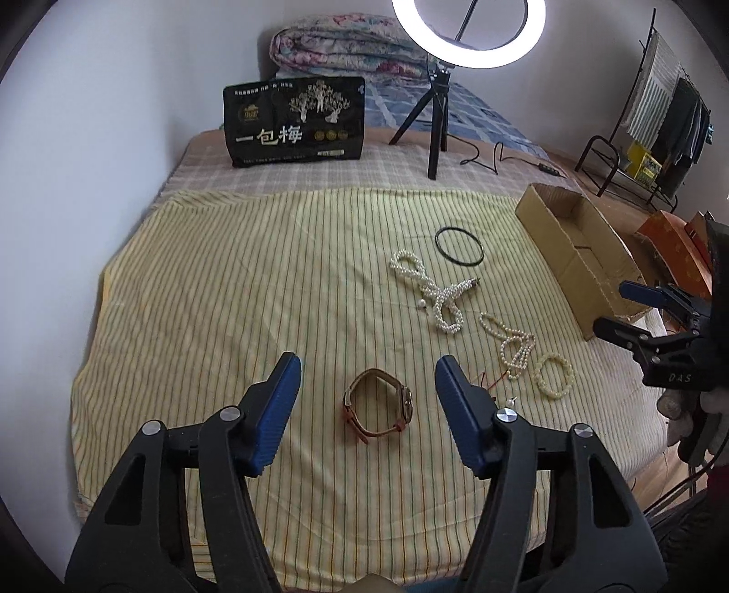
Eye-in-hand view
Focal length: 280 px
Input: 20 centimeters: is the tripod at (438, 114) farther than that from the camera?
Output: yep
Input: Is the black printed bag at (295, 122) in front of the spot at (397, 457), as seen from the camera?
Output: nope
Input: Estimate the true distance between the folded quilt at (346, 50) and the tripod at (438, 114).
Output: 77.8 centimeters
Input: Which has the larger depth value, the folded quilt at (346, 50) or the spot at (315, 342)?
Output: the folded quilt at (346, 50)
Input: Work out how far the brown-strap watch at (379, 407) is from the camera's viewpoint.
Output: 22.8 centimeters
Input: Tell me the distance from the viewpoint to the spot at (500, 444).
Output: 6.3 centimeters
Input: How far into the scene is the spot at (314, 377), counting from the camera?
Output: 23.5 centimeters
